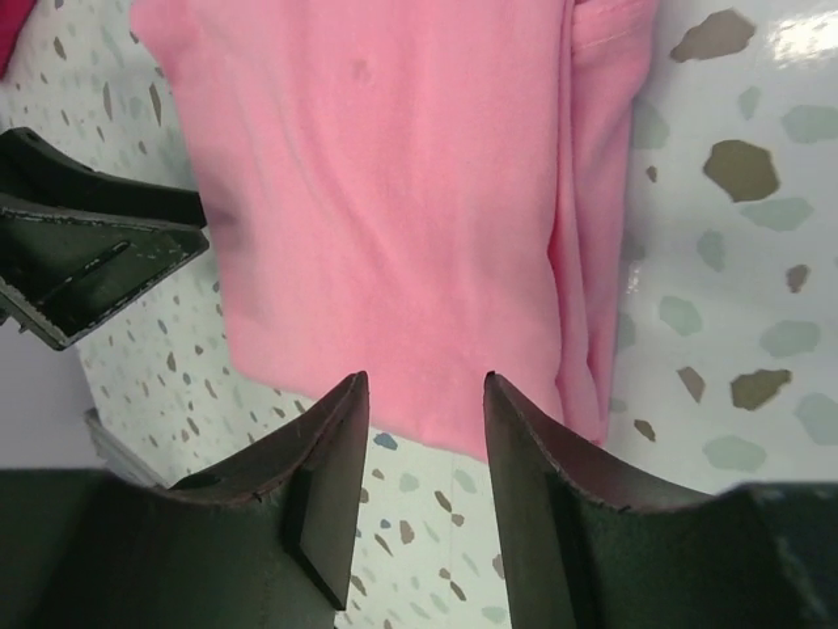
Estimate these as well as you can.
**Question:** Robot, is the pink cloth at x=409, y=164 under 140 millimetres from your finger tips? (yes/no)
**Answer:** Yes.

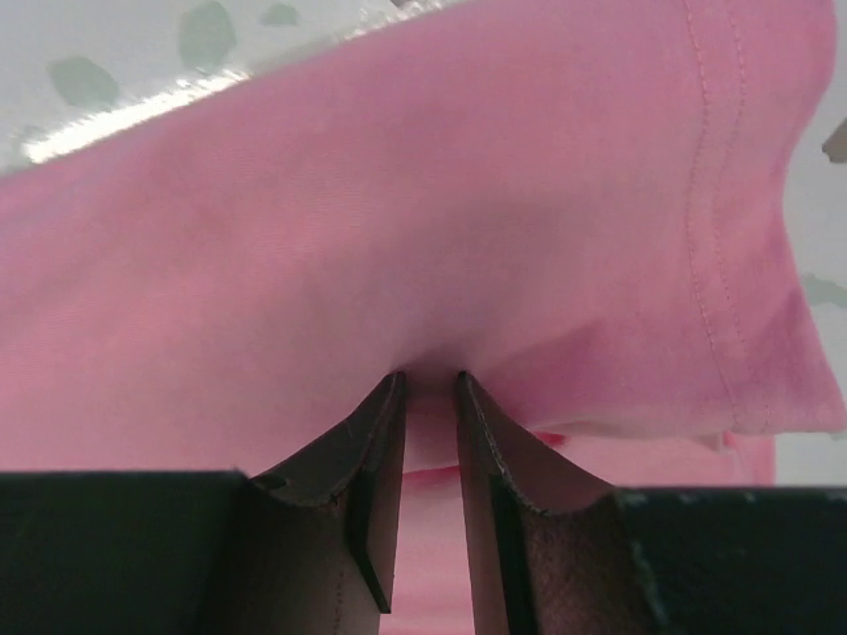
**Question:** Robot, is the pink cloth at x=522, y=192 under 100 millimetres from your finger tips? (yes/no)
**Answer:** Yes.

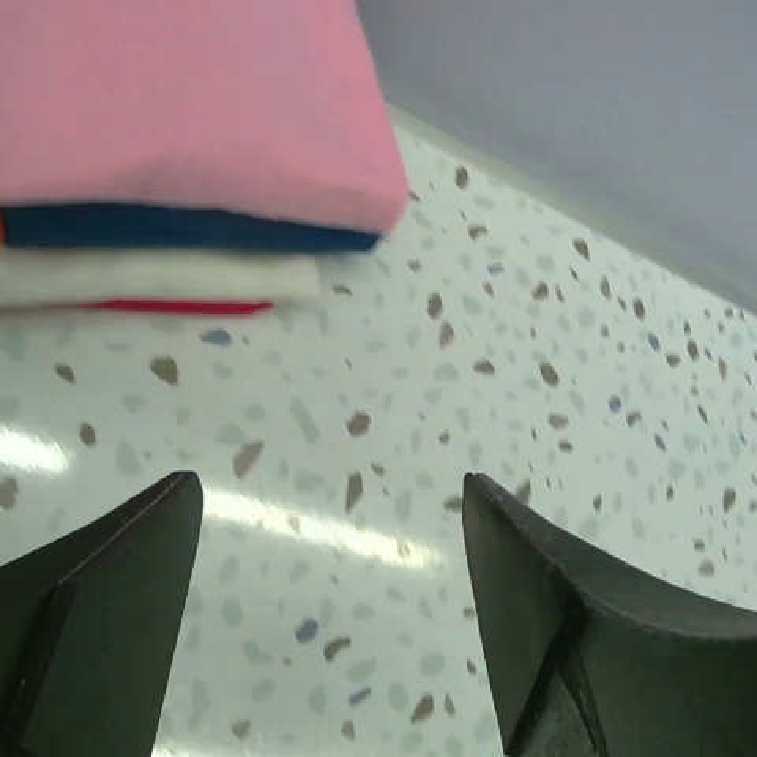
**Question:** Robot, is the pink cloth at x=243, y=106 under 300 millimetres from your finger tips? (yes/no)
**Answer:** Yes.

